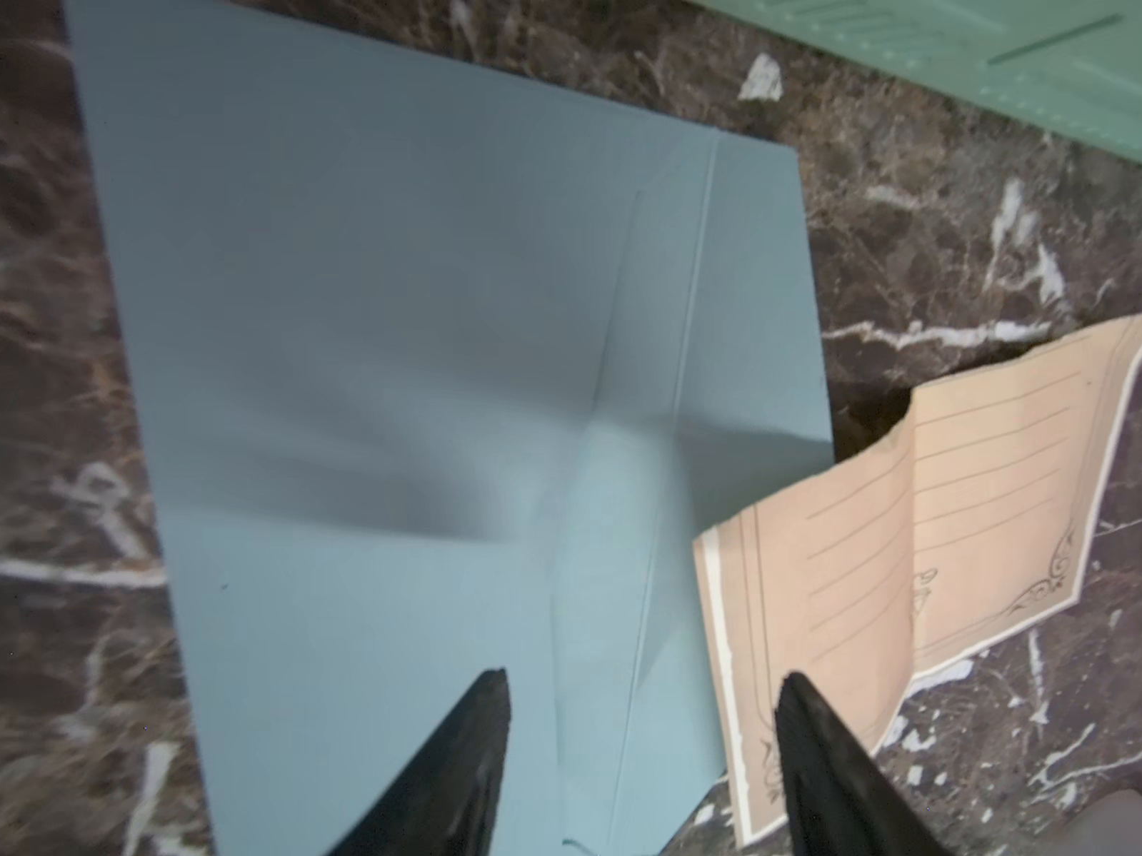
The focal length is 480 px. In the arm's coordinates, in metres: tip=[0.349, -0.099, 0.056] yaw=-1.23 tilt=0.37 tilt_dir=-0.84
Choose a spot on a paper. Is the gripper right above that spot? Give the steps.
Paper: pixel (894, 563)
Where the gripper would land: (591, 571)
Offset right in the image ≈ 0.096 m
Offset up in the image ≈ -0.011 m
Image right, in the arm's axes = (cos(yaw), sin(yaw)) = (cos(-1.23), sin(-1.23)) = (0.334, -0.942)
Image up, in the arm's axes = (-sin(yaw), cos(yaw)) = (0.942, 0.334)
Move = offset right × image right + offset up × image up = 0.096 × (0.334, -0.942) + (-0.011) × (0.942, 0.334) = (0.022, -0.094) m
Target = tip + move = (0.349, -0.099) + (0.022, -0.094) = (0.371, -0.193) m
Length of the move = √(0.022² + (-0.094)²) = 0.097 m
Lined up (within 0.02 m)? 0.097 ≥ 0.02, so no
